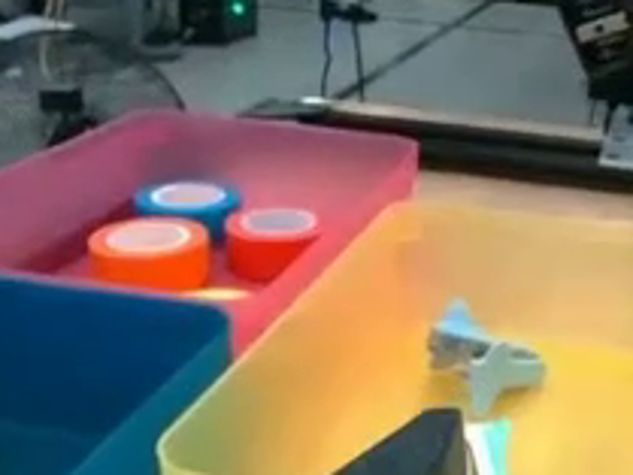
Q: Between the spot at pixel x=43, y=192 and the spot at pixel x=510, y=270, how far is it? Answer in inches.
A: 10.2 in
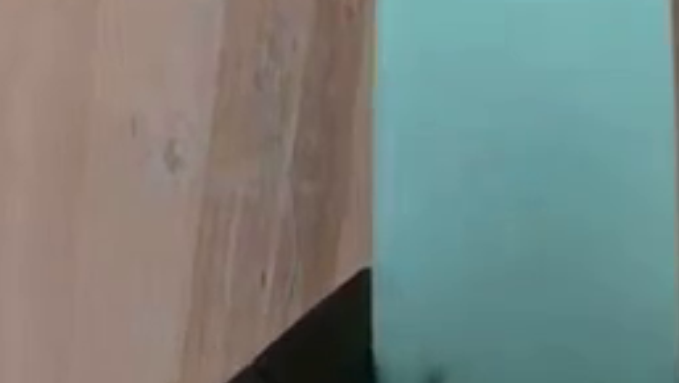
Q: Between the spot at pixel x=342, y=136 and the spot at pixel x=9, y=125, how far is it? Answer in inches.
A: 2.3 in
